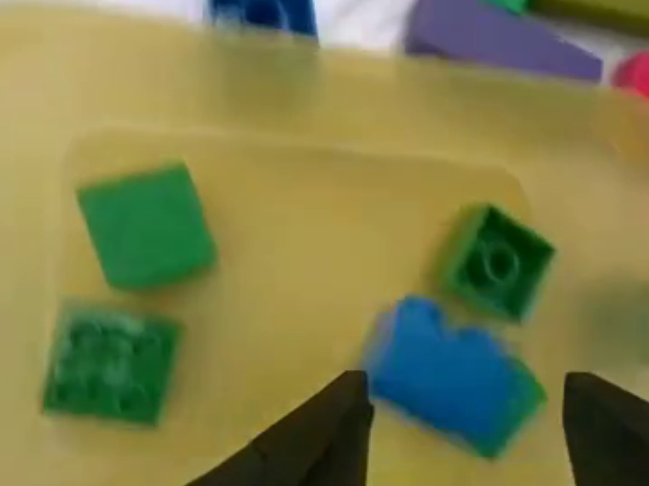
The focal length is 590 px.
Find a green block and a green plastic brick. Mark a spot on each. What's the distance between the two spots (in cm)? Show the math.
Green block: pixel (496, 261), depth ≈ 20.8 cm
Green plastic brick: pixel (150, 237), depth ≈ 15.8 cm
Offset in the image plane ≈ 10.2 cm
Depth offset = 20.8 − 15.8 = 5.0 cm
Total distance = √(offset in the image plane² + depth offset²) = √(10.2² + 5.0²) = 11.4 cm
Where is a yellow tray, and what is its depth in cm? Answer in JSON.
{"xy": [340, 145], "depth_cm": 20.8}
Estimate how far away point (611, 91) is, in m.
0.24
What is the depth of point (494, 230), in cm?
20.6
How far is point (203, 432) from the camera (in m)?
0.19
